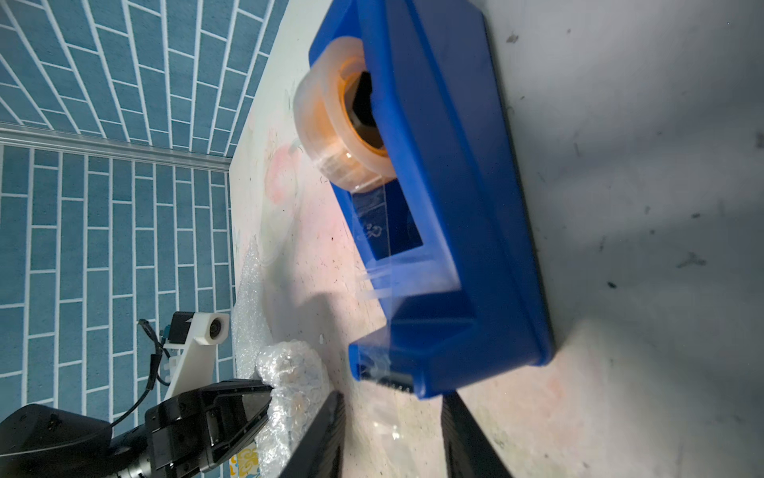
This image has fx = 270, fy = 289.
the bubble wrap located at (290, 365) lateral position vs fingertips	0.08 m to the left
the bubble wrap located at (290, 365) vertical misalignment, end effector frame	0.11 m down
